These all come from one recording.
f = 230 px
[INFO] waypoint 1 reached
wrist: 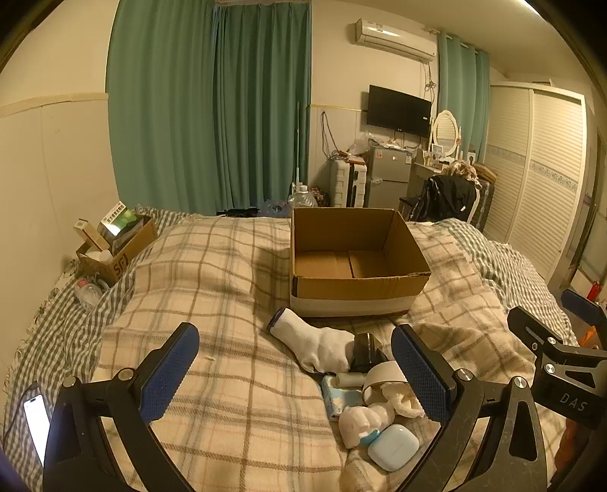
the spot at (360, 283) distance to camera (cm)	31.1
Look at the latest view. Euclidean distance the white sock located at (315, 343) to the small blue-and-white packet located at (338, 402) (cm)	8.5
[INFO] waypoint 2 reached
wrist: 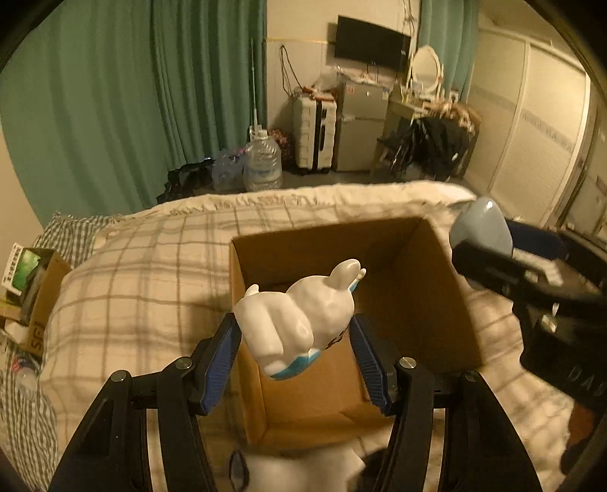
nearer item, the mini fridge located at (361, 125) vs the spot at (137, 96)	spot at (137, 96)
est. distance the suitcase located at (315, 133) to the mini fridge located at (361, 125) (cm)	39.4
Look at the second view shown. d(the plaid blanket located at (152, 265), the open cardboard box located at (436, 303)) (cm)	35.2
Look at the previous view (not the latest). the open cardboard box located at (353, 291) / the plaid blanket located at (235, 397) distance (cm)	20.9
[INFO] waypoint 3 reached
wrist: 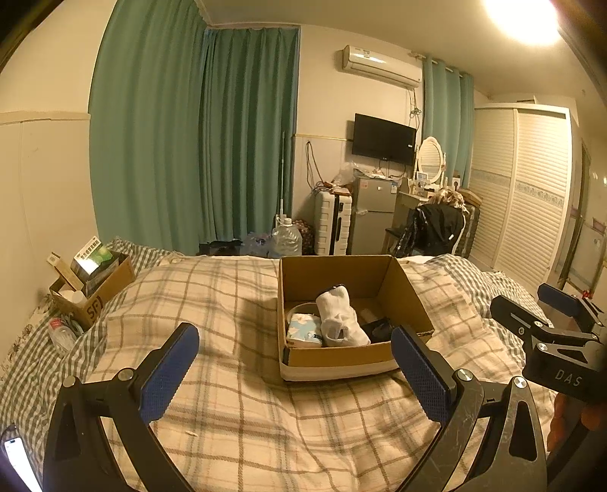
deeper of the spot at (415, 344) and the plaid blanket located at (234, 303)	plaid blanket located at (234, 303)
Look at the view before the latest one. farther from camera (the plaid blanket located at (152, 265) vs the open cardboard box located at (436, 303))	plaid blanket
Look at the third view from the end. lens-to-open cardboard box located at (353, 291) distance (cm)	32.1
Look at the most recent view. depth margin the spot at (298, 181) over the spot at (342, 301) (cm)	188.3
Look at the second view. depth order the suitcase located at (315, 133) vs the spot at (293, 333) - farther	suitcase located at (315, 133)
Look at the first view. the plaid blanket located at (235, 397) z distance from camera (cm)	20.1
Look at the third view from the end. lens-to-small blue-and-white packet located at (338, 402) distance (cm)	23.6
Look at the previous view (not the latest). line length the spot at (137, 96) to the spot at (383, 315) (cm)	183.5
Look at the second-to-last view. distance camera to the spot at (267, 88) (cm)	159.7
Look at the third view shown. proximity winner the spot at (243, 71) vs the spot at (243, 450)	spot at (243, 450)
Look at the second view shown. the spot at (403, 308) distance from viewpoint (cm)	28.7
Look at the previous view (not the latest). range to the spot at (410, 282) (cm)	27.8
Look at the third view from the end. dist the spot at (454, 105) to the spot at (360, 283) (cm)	283.8
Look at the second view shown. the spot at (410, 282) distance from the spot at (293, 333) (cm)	23.7
